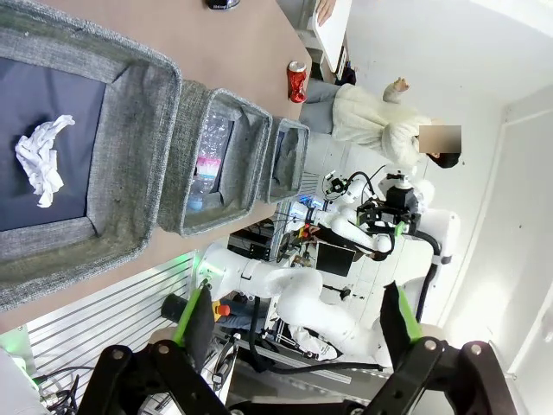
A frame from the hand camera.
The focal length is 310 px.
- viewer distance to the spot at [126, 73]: 0.311 metres
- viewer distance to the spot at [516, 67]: 1.978 metres
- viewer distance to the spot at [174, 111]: 0.322 metres
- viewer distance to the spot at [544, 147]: 2.057 metres
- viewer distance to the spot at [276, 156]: 0.975 metres
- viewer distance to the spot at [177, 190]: 0.409 metres
